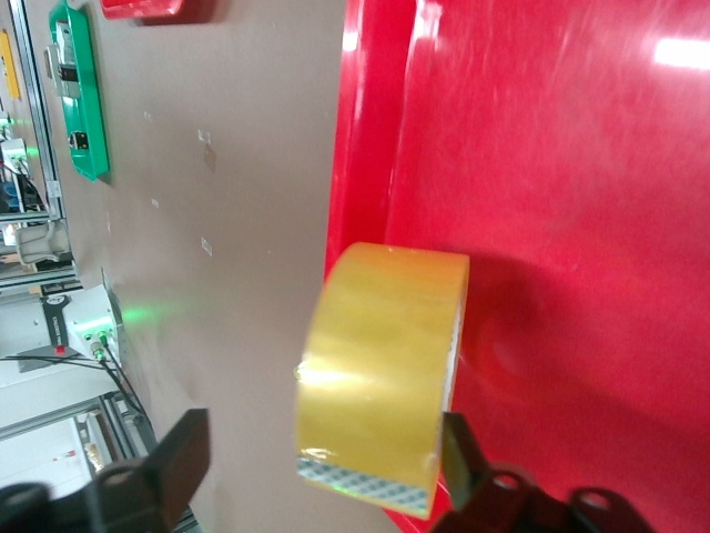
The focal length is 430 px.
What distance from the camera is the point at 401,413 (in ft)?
0.505

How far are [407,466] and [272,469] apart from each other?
385mm

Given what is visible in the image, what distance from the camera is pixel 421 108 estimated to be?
23.3cm

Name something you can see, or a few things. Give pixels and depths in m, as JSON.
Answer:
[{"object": "tape", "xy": [383, 368], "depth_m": 0.159}, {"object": "tray", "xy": [554, 168], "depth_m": 0.183}]

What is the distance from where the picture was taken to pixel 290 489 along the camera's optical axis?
46.0cm

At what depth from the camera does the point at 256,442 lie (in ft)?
1.673

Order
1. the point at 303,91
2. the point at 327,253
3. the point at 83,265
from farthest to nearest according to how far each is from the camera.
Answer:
the point at 83,265 → the point at 303,91 → the point at 327,253

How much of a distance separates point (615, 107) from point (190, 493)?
202 millimetres

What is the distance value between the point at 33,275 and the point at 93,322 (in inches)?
30.65

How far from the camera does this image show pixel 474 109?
0.683ft

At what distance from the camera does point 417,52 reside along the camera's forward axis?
0.228 metres

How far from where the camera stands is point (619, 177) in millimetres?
164

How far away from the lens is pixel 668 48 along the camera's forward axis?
146mm

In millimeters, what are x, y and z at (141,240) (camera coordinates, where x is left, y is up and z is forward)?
(389, 50, 768)

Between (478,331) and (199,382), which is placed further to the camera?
(199,382)

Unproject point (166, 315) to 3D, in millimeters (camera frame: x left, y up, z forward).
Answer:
(322, -80, 722)

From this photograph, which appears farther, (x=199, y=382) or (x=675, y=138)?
(x=199, y=382)

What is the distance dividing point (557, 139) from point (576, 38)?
3.8cm
